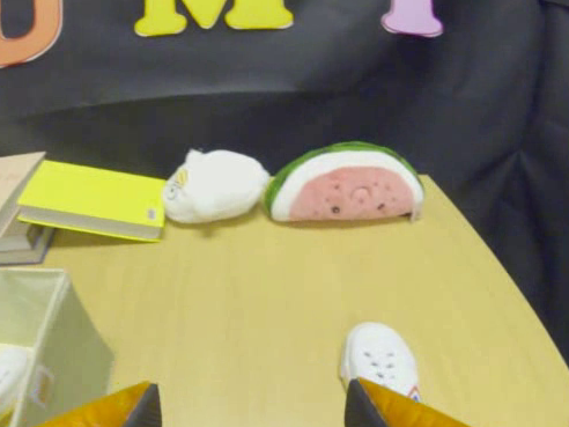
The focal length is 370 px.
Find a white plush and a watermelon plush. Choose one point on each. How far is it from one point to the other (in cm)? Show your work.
White plush: at (214, 186), depth: about 63.1 cm
Watermelon plush: at (346, 186), depth: about 62.8 cm
Gap in the image plane: about 22.7 cm
Depth gap = 63.1 - 62.8 = 0.3 cm
Distance = sqrt(gap in the image plane^2 + depth gap^2) = sqrt(22.7^2 + 0.3^2) = 22.7 cm
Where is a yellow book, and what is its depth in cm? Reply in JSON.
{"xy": [93, 201], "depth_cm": 60.3}
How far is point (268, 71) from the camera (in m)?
0.776
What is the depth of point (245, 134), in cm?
86.8
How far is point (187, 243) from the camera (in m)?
0.648
